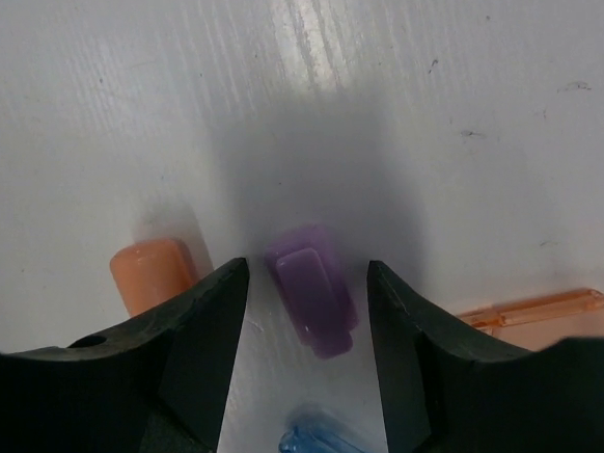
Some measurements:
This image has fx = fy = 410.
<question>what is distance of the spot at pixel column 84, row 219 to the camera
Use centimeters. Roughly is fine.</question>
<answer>15</answer>
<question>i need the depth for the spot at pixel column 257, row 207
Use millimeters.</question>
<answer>146</answer>
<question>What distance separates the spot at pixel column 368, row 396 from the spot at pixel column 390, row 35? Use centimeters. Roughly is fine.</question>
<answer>14</answer>
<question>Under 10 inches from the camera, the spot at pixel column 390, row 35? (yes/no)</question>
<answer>yes</answer>
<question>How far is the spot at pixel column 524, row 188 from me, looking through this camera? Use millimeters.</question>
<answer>141</answer>
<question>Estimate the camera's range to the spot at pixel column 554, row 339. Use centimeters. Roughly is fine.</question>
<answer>14</answer>
